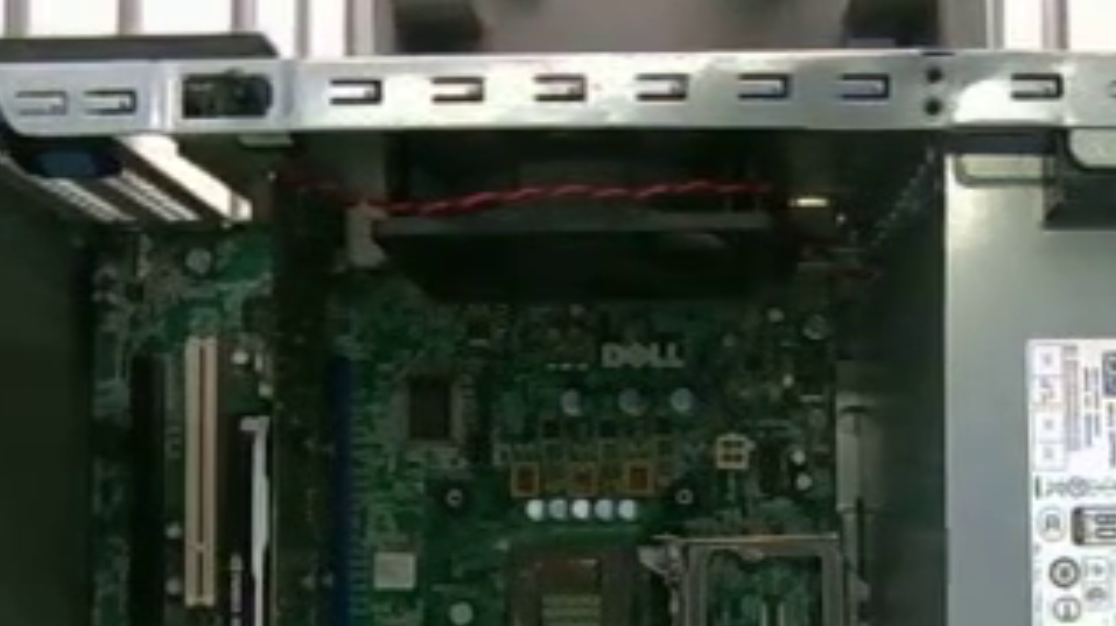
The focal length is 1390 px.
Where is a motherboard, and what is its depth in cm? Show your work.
Location: (407, 550)
Edges: (96, 594), (851, 618)
Size in the image = √((851 - 96)² + (618 - 594)²) = 755 px
Actual size ≈ 24.4 cm
Distance = focal length × actual size / size in the image = 1390 × 24.4 / 755 = 44.9 cm
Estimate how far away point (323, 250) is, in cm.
42.9
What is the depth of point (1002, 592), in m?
0.310
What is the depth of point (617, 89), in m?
0.299
